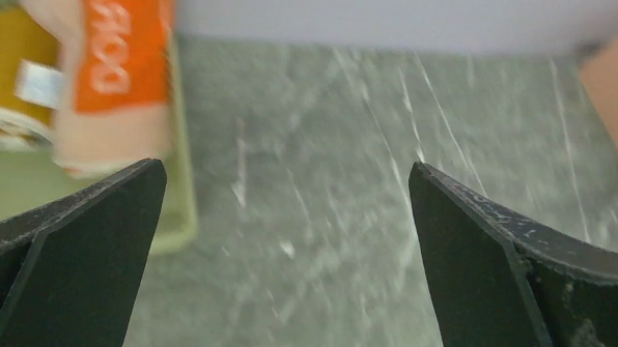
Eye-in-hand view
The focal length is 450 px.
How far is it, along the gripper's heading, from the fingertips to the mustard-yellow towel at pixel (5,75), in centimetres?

Depth-wise, along the approach, the mustard-yellow towel at pixel (5,75) lies in front of the fingers by 20.3 cm.

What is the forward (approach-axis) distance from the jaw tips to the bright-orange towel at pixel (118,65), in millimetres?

The approach-axis offset between the TCP and the bright-orange towel at pixel (118,65) is 202 mm.

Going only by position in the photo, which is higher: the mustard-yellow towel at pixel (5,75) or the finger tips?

The mustard-yellow towel at pixel (5,75) is higher in the photo.

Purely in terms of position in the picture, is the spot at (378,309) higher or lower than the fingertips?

In the picture, the spot at (378,309) appears lower than the fingertips.

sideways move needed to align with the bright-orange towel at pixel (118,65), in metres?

Taken left-right from the claw, the bright-orange towel at pixel (118,65) is located 0.159 m to the left.

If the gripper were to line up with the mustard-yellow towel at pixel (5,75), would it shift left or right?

In the photo, the mustard-yellow towel at pixel (5,75) is found to the left of the gripper.

